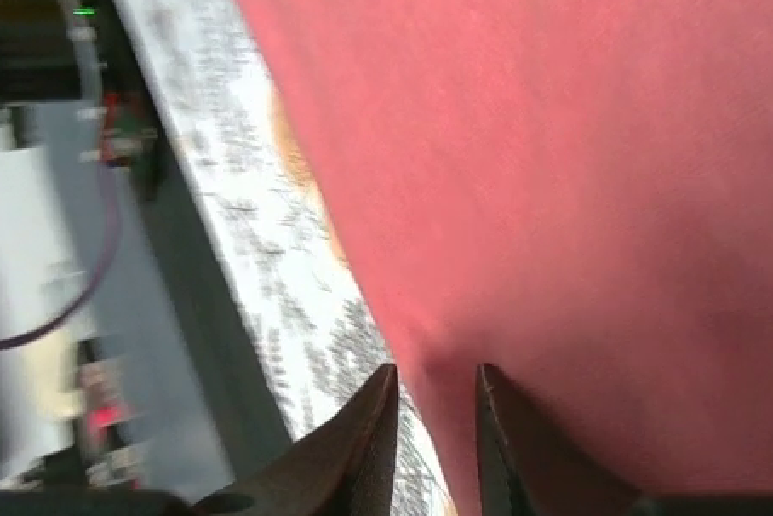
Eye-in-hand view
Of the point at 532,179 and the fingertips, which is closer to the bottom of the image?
The fingertips.

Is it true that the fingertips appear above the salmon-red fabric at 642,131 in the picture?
No.

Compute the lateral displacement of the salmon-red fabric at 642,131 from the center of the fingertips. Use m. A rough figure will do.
Right by 0.03 m.

